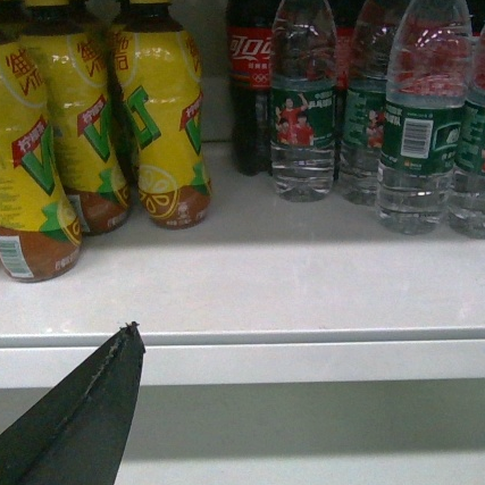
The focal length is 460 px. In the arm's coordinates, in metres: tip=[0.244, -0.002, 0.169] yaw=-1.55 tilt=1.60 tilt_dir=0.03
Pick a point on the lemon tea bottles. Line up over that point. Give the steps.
Lemon tea bottles: at (38, 130)
Going straight down, the gripper lands: below the image
Offset right in the image: about -0.173 m
Offset up in the image: about 0.222 m
Image right, in the arm's axes = (cos(yaw), sin(yaw)) = (cos(-1.55), sin(-1.55)) = (0.021, -1.000)
Image up, in the arm's axes = (-sin(yaw), cos(yaw)) = (1.000, 0.021)
Move = offset right * image right + offset up * image up = -0.173 * (0.021, -1.000) + 0.222 * (1.000, 0.021) = (0.218, 0.178) m
Goal = tip + move = (0.244, -0.002) + (0.218, 0.178) = (0.462, 0.176) m
Distance to move = sqrt(0.218^2 + 0.178^2) = 0.281 m
Lined up before the move (within 0.02 m)? 0.281 >= 0.02, so no
